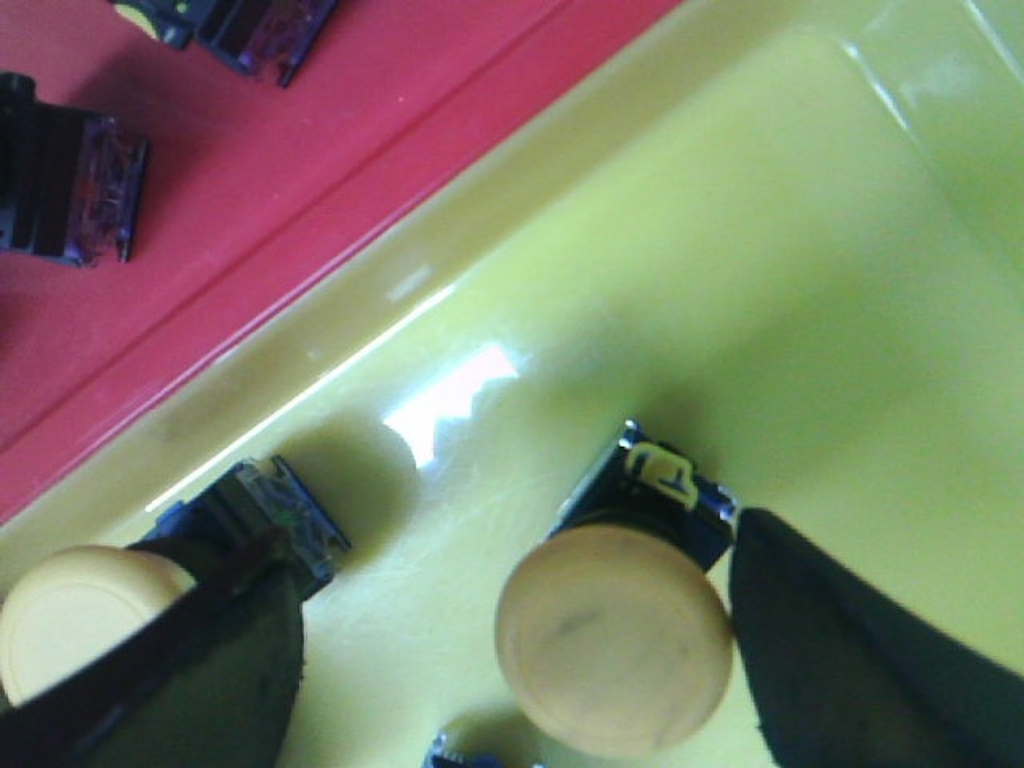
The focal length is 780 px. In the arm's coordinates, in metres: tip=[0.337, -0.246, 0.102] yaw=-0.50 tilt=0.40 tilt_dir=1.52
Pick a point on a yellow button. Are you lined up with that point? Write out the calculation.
Yellow button: pixel (613, 636)
Going straight down, the gripper lands at: (523, 578)
Offset right in the image ≈ 0.014 m
Offset up in the image ≈ -0.008 m
Image right, in the arm's axes = (cos(yaw), sin(yaw)) = (cos(-0.50), sin(-0.50)) = (0.878, -0.479)
Image up, in the arm's axes = (-sin(yaw), cos(yaw)) = (0.479, 0.878)
Move = offset right × image right + offset up × image up = 0.014 × (0.878, -0.479) + (-0.008) × (0.479, 0.878) = (0.008, -0.014) m
Goal = tip + move = (0.337, -0.246) + (0.008, -0.014) = (0.345, -0.260) m
Distance to move = √(0.008² + (-0.014)²) = 0.016 m
Lined up (within 0.02 m)? 0.016 < 0.02, so yes
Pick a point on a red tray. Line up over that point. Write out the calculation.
Red tray: pixel (272, 183)
Going straight down, the gripper lands at: (523, 578)
Offset right in the image ≈ -0.077 m
Offset up in the image ≈ 0.082 m
Image right, in the arm's axes = (cos(yaw), sin(yaw)) = (cos(-0.50), sin(-0.50)) = (0.878, -0.479)
Image up, in the arm's axes = (-sin(yaw), cos(yaw)) = (0.479, 0.878)
Move = offset right × image right + offset up × image up = -0.077 × (0.878, -0.479) + 0.082 × (0.479, 0.878) = (-0.028, 0.109) m
Goal = tip + move = (0.337, -0.246) + (-0.028, 0.109) = (0.309, -0.137) m
Distance to move = √((-0.028)² + 0.109²) = 0.113 m
Lined up already (within 0.02 m)? 0.113 ≥ 0.02, so no
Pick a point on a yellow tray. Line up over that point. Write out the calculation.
Yellow tray: pixel (748, 247)
Going straight down, the gripper lands at: (523, 578)
Offset right in the image ≈ 0.044 m
Offset up in the image ≈ 0.059 m
Image right, in the arm's axes = (cos(yaw), sin(yaw)) = (cos(-0.50), sin(-0.50)) = (0.878, -0.479)
Image up, in the arm's axes = (-sin(yaw), cos(yaw)) = (0.479, 0.878)
Move = offset right × image right + offset up × image up = 0.044 × (0.878, -0.479) + 0.059 × (0.479, 0.878) = (0.067, 0.031) m
Goal = tip + move = (0.337, -0.246) + (0.067, 0.031) = (0.404, -0.215) m
Distance to move = √(0.067² + 0.031²) = 0.074 m
Lined up already (within 0.02 m)? 0.074 ≥ 0.02, so no
